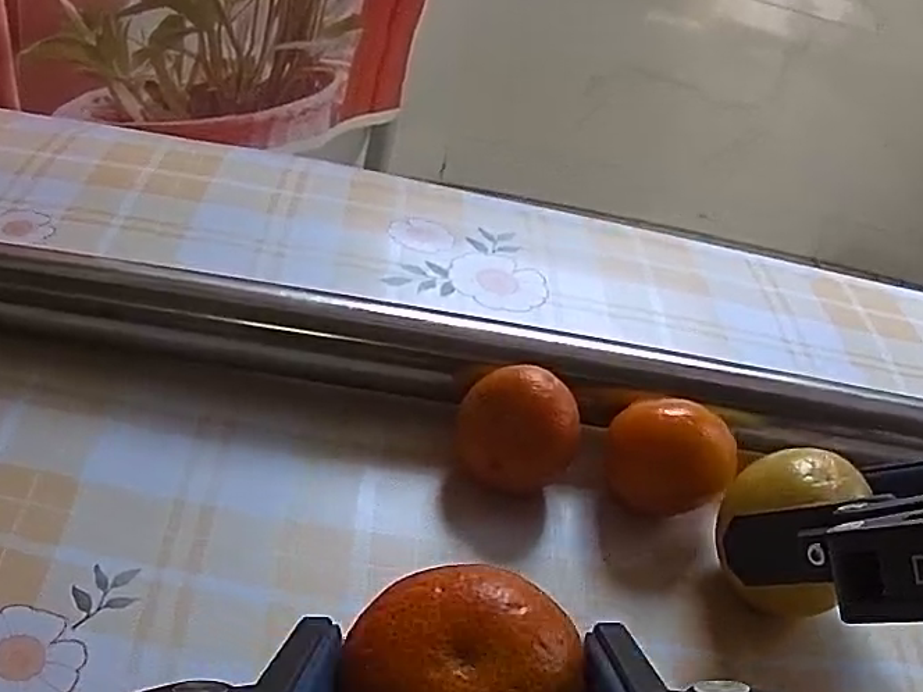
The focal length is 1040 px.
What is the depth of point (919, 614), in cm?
18.3
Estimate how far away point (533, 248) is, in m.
0.427
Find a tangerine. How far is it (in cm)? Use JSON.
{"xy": [463, 664], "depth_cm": 12.8}
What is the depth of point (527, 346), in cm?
31.7
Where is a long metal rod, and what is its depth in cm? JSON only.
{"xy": [255, 327], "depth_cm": 30.8}
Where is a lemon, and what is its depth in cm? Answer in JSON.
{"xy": [795, 477], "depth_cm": 27.1}
